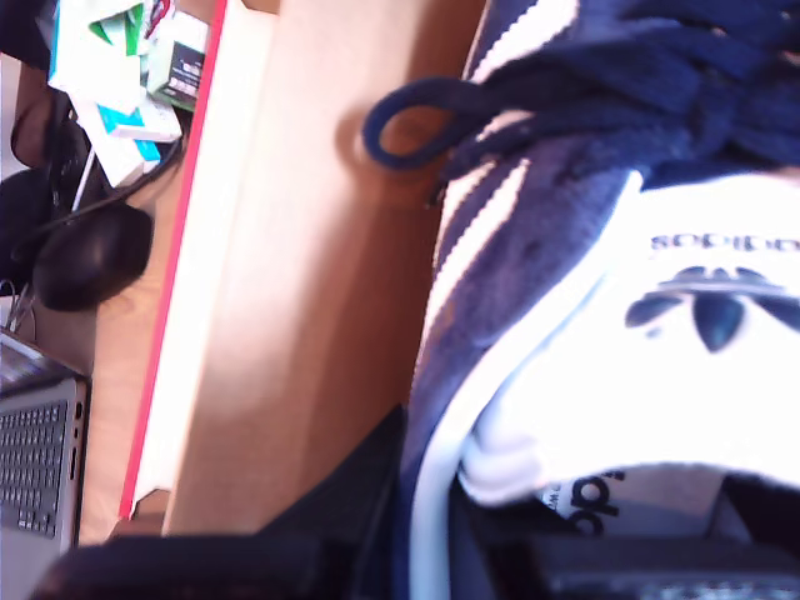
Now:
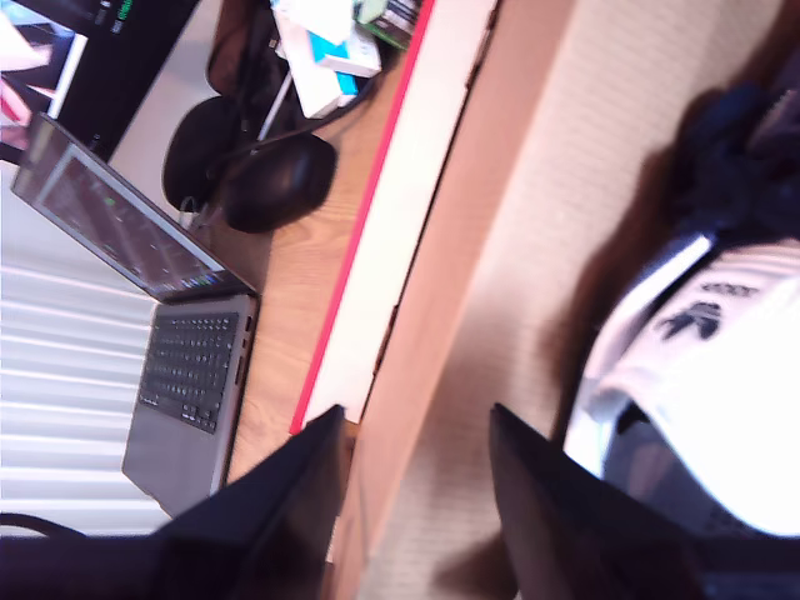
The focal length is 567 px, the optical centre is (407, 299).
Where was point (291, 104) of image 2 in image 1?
[98, 173]
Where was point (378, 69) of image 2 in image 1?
[179, 133]
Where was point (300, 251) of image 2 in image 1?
[125, 325]
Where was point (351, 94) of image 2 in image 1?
[155, 160]
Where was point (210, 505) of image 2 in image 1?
on the gripper
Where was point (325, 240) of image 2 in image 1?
[148, 310]
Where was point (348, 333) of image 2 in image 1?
[172, 407]
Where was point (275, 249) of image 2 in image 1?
[101, 325]
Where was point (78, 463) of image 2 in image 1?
out of view
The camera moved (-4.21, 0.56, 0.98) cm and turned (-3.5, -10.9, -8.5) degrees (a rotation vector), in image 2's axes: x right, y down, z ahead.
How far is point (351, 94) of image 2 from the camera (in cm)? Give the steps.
Same point in image 1: (155, 160)
Lens distortion: small
With the camera's turn undone = (155, 160) rotated by (3.5, 10.9, 8.5) degrees = (296, 105)
Parallax in x = 296 − 351 = -55 px
Pixels from centre = 296 − 407 = -111 px
Depth = (focal length × move right − pixels from centre × move ahead) / parallax = (567 × (-4.21) − (-111) × 0.98) / (-55) = (-2387.07 − (-108.78)) / (-55) = -2278.29 / (-55) = 41.4 cm
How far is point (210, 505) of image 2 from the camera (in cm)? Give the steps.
Same point in image 1: it moves with the camera, so can't triangulate
Depth by eye ≈ 8.7 cm
